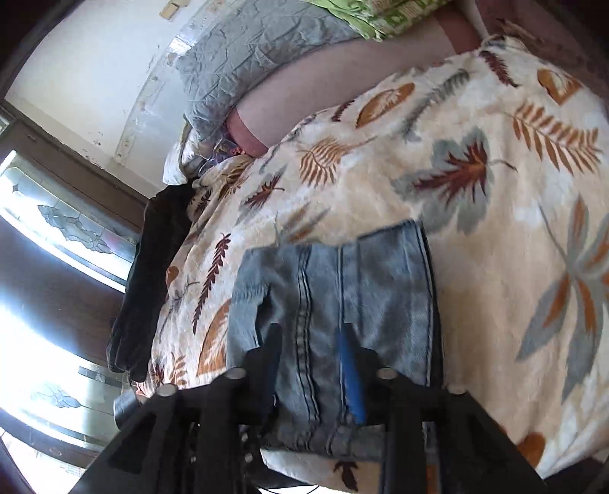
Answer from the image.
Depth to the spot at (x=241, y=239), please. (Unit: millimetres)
439

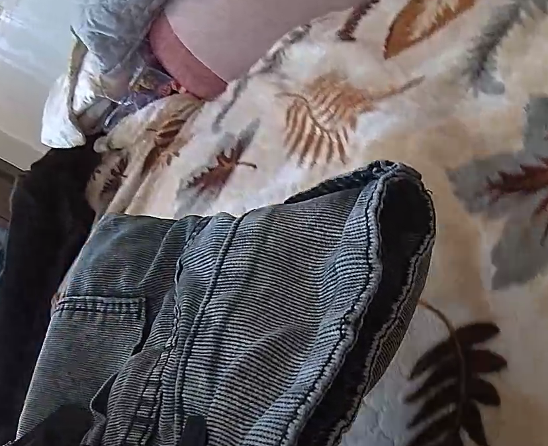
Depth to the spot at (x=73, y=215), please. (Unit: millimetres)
767

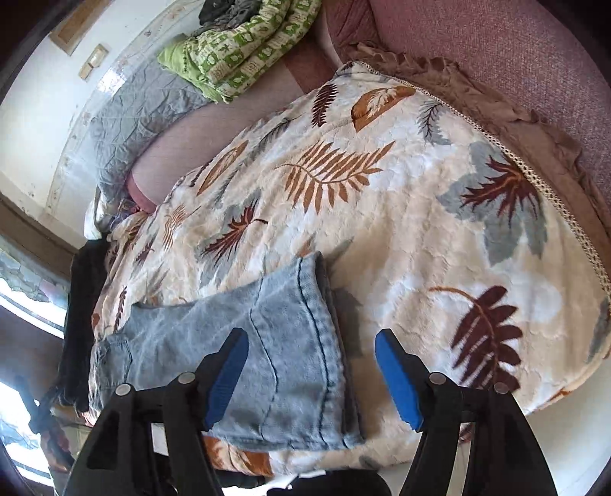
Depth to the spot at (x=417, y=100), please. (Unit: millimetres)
271

